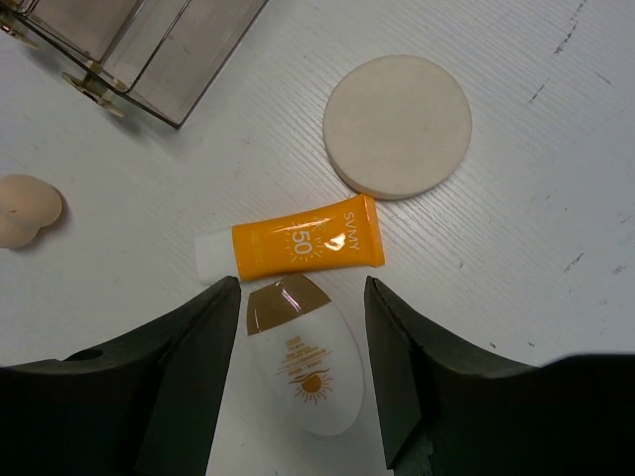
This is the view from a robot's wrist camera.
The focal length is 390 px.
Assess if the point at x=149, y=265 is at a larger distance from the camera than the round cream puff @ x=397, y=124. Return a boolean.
True
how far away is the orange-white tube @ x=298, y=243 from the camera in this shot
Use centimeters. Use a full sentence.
Looking through the camera, the orange-white tube @ x=298, y=243 is about 23.5 cm away.
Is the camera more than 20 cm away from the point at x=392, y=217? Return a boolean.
True
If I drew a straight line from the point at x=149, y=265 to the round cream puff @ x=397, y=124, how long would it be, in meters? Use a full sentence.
A straight line from the point at x=149, y=265 to the round cream puff @ x=397, y=124 would be 0.188 m long.
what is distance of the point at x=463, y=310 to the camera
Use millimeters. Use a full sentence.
Relative to the camera, the point at x=463, y=310 sits at a depth of 237 mm.
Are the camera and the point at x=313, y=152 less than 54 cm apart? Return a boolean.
True
